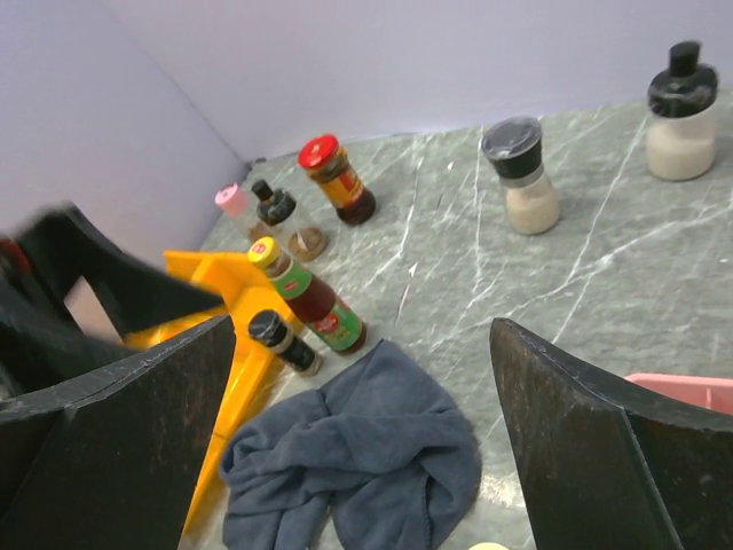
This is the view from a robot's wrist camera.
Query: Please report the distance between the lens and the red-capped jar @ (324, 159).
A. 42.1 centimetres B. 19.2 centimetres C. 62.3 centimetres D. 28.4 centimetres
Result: C
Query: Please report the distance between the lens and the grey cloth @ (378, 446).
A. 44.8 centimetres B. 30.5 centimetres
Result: A
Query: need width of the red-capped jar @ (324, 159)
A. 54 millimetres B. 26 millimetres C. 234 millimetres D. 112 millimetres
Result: A
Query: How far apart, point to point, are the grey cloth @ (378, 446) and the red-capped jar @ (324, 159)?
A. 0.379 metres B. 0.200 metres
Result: A
